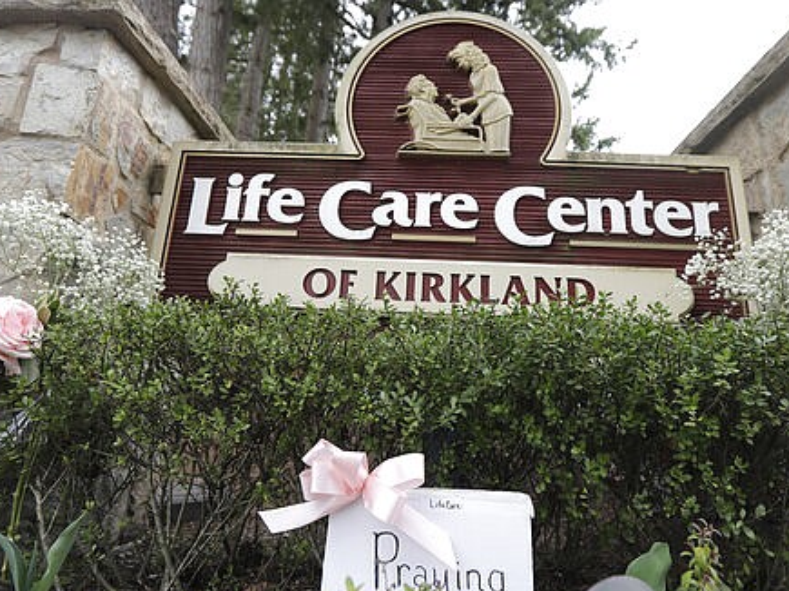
Tell me how far into the scene the pink ribbon bow at (374,490) sits, measured from the camera.
(A) 824 mm (B) 524 mm (C) 333 mm (D) 1295 mm
Answer: A
